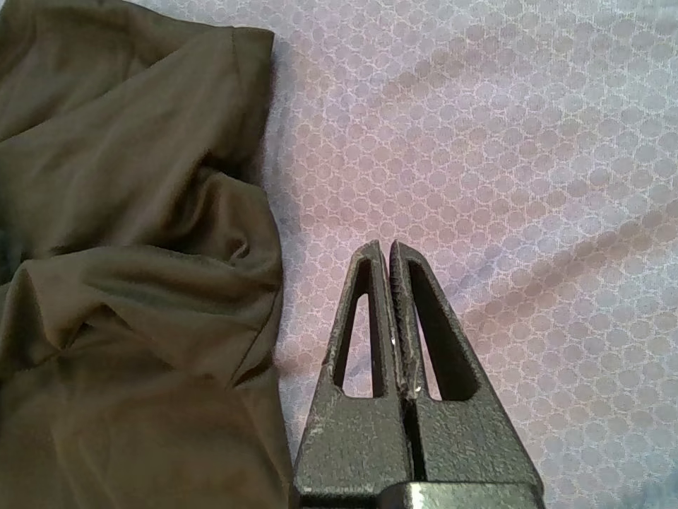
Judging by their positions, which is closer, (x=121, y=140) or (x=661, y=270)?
(x=661, y=270)

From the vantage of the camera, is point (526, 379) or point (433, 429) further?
point (526, 379)

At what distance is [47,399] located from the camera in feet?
0.879

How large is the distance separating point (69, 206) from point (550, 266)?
242 millimetres

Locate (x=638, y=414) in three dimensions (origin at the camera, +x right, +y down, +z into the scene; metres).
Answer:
(0.108, 0.058, 0.160)

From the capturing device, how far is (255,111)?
20.9 cm

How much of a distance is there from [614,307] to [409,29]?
0.454 feet

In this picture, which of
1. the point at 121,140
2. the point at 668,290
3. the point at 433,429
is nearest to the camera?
the point at 433,429

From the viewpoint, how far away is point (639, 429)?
15.9 centimetres

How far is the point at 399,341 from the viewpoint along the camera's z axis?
91 millimetres

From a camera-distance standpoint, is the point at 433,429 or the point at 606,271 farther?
the point at 606,271

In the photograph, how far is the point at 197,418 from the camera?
0.218 meters

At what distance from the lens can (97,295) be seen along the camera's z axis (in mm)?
189

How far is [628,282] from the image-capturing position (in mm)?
162

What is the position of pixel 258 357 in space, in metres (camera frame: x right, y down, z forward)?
(-0.035, 0.044, 0.197)

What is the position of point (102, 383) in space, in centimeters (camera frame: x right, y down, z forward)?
(-12.6, 6.9, 24.4)

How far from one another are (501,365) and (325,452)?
130mm

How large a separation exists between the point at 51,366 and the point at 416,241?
0.223 metres

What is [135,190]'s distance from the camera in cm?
22.8

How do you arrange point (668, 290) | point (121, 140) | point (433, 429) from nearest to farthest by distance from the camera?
point (433, 429), point (668, 290), point (121, 140)

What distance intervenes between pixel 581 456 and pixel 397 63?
17.3cm

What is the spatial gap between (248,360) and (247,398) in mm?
19

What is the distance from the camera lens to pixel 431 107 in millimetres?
189
